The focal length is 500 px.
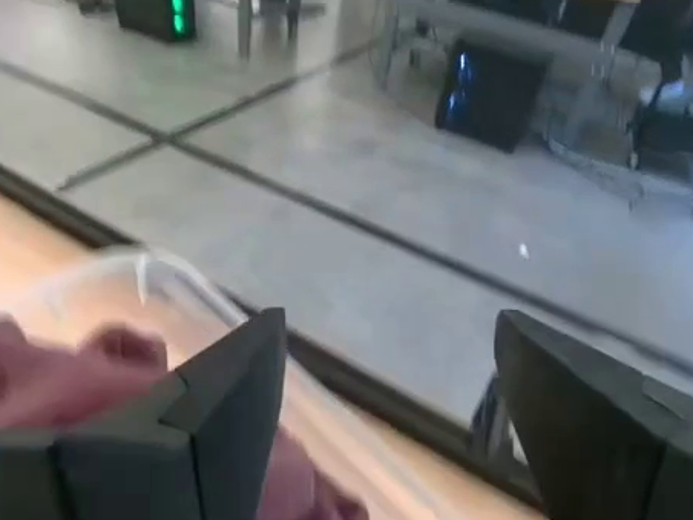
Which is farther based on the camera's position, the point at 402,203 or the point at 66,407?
the point at 402,203

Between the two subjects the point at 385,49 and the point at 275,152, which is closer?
the point at 275,152

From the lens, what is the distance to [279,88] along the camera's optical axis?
2822mm

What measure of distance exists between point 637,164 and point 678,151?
0.205m

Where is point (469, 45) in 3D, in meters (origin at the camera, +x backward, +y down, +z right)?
(-2.417, -1.051, 0.604)

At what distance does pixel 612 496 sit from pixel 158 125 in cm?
252.5

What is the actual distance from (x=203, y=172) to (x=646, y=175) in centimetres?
221.9

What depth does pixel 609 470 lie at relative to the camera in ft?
0.222

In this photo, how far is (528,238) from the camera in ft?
6.648

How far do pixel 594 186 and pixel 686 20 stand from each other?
908 mm

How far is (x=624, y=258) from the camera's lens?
6.585 ft

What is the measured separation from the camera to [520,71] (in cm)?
238.2

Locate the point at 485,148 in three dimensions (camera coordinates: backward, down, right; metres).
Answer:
(-2.580, -0.582, 0.720)

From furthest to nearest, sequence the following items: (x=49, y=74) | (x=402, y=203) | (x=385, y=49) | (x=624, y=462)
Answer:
(x=385, y=49), (x=49, y=74), (x=402, y=203), (x=624, y=462)

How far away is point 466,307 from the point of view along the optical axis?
167.9 centimetres

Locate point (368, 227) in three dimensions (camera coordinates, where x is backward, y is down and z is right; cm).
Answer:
(-194.0, -12.6, 8.6)

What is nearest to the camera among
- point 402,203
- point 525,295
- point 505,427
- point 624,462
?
point 624,462

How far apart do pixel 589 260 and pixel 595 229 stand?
0.239m

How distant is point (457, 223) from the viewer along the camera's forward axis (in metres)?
2.049

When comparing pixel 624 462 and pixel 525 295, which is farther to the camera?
pixel 525 295

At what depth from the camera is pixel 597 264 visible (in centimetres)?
194.8

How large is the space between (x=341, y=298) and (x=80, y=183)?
3.690 feet

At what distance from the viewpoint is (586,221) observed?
2.180 meters
